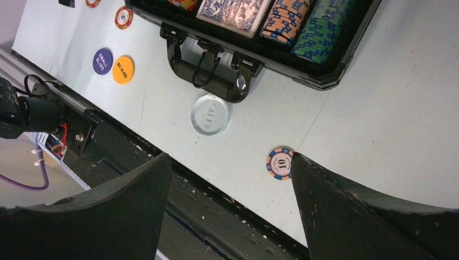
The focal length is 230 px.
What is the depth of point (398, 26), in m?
0.249
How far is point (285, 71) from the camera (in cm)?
25.4
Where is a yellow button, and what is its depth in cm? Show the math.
Position in the image: (123, 67)
Edges: (123, 56), (123, 84)
Size in the image = 84 - 56 = 28 px
Actual size ~ 4.8 cm
Distance from the camera = focal length * actual size / size in the image = 230 * 4.8 / 28 = 39.4 cm
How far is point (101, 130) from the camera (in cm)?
41.4
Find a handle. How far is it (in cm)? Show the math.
Position in the image: (231, 91)
Edges: (195, 87), (212, 43)
Size in the image = sqrt((212 - 195)**2 + (87 - 43)**2) = 47 px
Actual size ~ 6.1 cm
Distance from the camera = focal length * actual size / size in the image = 230 * 6.1 / 47 = 29.9 cm
